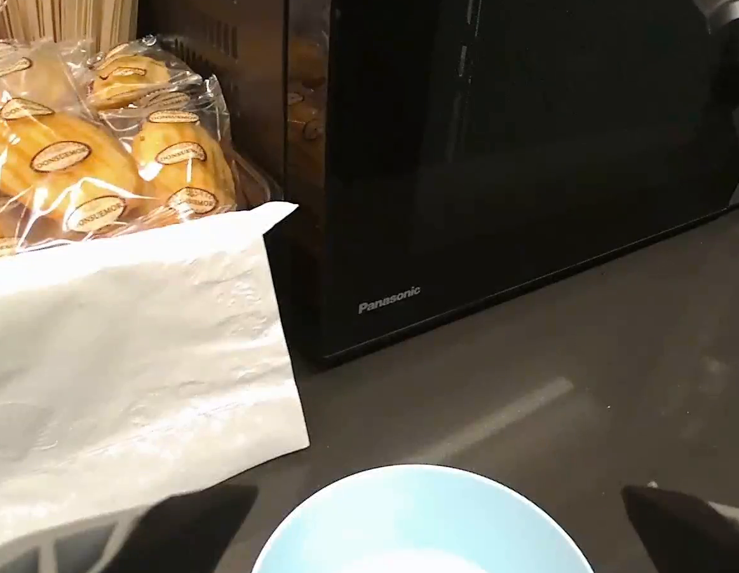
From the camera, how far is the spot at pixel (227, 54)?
About 0.313 m.
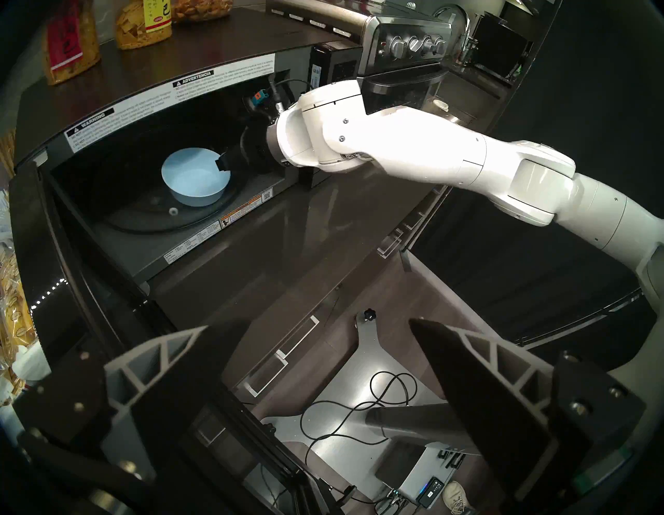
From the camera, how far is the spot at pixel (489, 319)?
About 1.378 m.
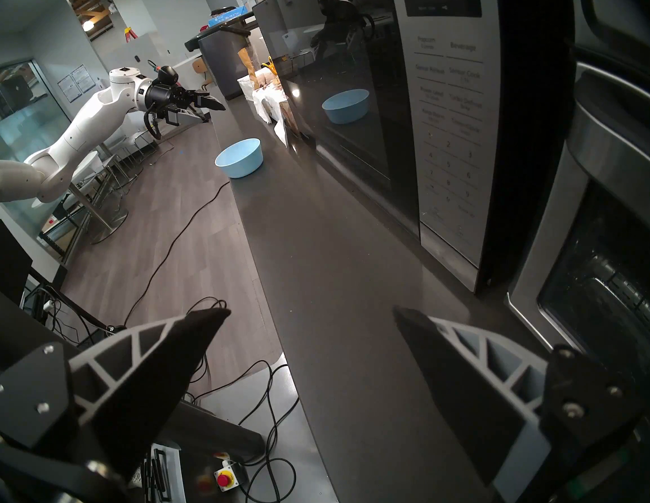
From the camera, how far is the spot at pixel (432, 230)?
About 0.288 m.
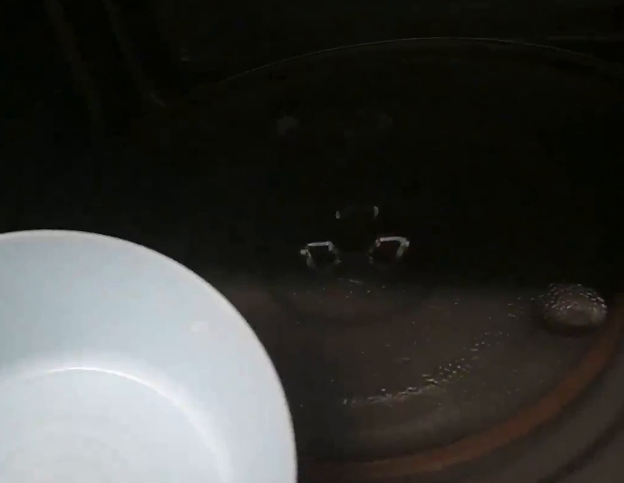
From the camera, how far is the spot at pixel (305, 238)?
About 0.251 m.
